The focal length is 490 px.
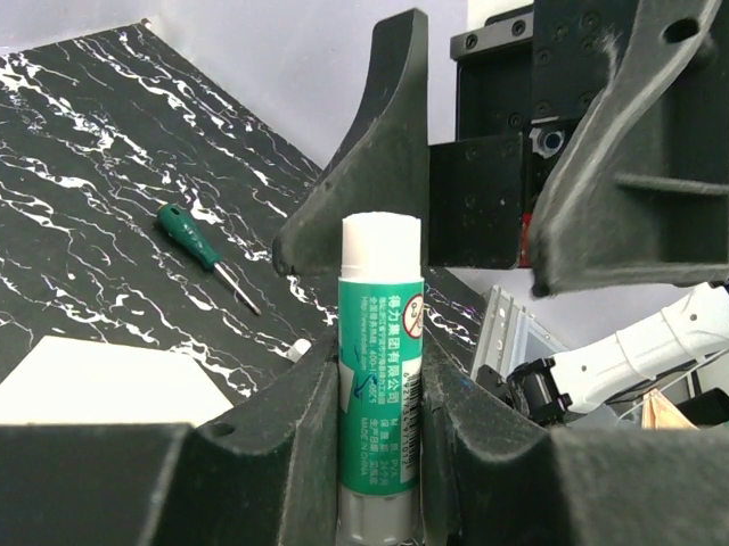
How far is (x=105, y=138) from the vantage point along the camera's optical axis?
0.601 meters

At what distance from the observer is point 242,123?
0.758 metres

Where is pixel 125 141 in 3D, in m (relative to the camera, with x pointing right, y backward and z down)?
(-0.291, -0.615, -0.161)

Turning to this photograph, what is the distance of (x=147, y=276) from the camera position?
524mm

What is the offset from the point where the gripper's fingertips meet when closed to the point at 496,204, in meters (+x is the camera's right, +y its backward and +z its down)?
(0.044, -0.030, -0.044)

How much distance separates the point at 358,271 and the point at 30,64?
688mm

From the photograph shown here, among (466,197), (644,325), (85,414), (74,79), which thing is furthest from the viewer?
(74,79)

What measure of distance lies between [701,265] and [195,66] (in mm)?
813

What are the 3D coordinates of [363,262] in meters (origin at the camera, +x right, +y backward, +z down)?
(0.000, -0.103, -0.002)

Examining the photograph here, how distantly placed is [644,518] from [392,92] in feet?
0.548

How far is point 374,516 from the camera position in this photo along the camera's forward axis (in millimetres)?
106

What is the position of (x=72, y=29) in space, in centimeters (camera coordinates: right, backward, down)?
(-38.4, -66.4, -32.2)

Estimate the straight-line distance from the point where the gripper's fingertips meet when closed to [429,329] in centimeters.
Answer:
57.7

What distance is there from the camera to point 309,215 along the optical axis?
14.4cm

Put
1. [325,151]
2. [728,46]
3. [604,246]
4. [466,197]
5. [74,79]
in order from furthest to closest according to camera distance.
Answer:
[325,151]
[74,79]
[466,197]
[728,46]
[604,246]

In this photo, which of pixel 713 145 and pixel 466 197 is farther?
pixel 466 197

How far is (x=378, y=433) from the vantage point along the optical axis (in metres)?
0.105

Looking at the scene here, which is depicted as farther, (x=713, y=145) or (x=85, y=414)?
(x=85, y=414)

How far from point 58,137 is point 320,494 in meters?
0.614

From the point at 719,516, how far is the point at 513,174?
158mm

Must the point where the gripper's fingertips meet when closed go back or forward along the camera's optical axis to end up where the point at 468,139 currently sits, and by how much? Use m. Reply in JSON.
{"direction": "forward", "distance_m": 0.036}

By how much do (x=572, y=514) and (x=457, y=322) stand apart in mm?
742

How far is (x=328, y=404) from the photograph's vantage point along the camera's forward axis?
0.096 meters

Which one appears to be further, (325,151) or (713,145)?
(325,151)

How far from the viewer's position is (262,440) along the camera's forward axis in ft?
0.222

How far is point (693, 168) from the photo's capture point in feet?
0.432

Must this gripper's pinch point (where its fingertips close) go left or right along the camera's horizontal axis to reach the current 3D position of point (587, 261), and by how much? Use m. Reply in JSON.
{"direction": "right", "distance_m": 0.039}
